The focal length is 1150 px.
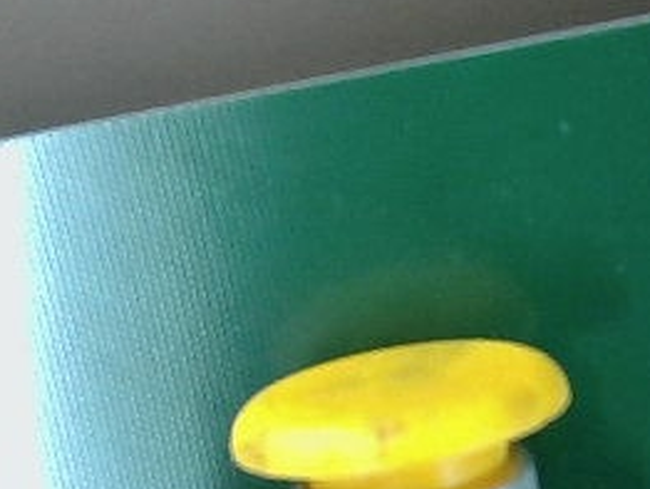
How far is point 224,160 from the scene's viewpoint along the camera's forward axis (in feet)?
0.497

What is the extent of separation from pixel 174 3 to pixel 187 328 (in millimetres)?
90

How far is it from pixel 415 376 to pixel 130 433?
0.137 feet

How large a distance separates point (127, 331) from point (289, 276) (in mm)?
23

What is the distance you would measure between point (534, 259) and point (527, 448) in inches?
0.97

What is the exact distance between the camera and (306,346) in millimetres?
152

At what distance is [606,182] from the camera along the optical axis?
14.6 centimetres

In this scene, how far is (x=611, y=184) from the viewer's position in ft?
0.480

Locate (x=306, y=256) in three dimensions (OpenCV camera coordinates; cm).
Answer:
(-0.2, 0.2, 15.1)

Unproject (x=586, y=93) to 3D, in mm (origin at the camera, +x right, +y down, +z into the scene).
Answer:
(33, -19, 146)

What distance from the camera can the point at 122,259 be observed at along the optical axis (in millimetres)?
154

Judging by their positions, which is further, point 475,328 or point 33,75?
point 33,75

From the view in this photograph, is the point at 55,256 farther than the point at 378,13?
No

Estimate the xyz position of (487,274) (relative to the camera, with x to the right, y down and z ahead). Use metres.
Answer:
(0.021, 0.004, 0.149)

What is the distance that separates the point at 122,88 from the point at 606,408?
0.119 metres

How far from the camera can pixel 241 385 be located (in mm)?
153

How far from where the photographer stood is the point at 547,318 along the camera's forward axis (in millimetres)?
148

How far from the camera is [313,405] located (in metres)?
0.138

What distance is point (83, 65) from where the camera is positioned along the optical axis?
0.226 metres
